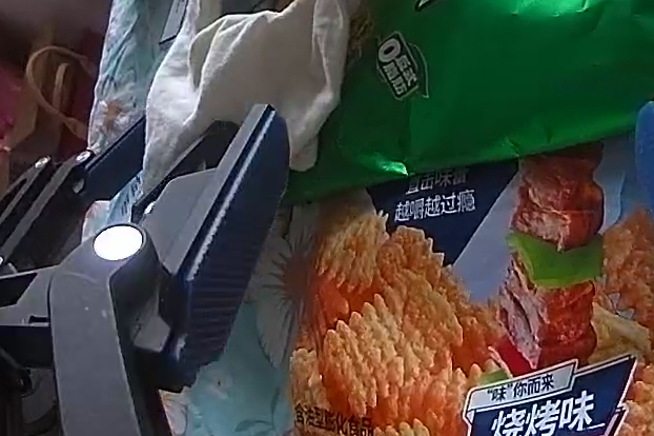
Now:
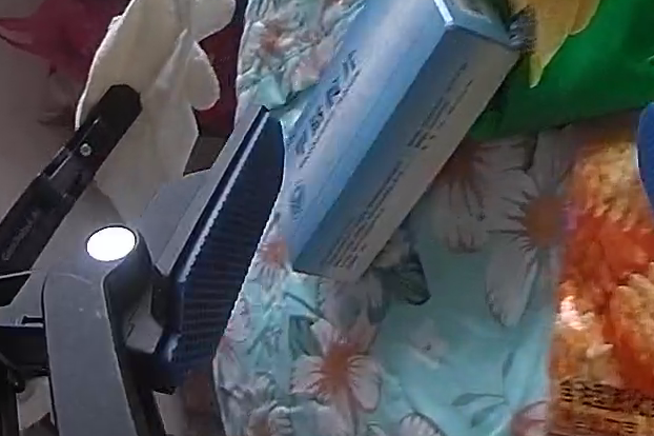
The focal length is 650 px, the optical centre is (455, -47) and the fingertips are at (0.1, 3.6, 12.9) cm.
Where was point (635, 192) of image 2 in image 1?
[345, 255]
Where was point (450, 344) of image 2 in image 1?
[234, 380]
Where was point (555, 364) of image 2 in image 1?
[292, 393]
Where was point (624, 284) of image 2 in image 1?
[332, 328]
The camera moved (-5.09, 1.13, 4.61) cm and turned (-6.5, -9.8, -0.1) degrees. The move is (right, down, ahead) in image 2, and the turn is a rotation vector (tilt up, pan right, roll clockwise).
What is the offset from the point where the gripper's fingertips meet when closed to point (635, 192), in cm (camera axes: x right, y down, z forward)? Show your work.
Match in image 1: (345, 255)
Lens distortion: too large to triangulate
Depth by eye ≈ 16.5 cm
Right of the camera ≈ 4.9 cm
Down from the camera ≈ 6.5 cm
From the fingertips = (right, down, depth) - fingertips = (4.9, 6.5, 16.5) - (0.1, 3.6, 12.9) = (4.8, 2.9, 3.6) cm
If I closed now, would that point be between the fingertips? no
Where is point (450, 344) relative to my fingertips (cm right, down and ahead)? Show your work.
Match in image 1: (234, 380)
Lens distortion: too large to triangulate
Depth by eye ≈ 20.5 cm
Right of the camera ≈ -0.2 cm
Down from the camera ≈ 14.2 cm
From the fingertips = (right, down, depth) - fingertips = (-0.2, 14.2, 20.5) - (0.1, 3.6, 12.9) = (-0.3, 10.6, 7.6) cm
If I closed now, would that point be between the fingertips? no
